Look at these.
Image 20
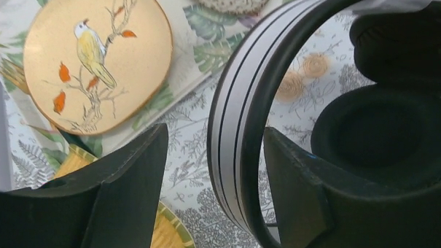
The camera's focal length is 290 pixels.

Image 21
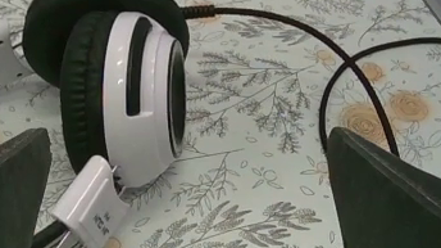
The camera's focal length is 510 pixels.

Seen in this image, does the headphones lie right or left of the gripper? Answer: left
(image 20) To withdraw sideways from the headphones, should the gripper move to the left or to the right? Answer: left
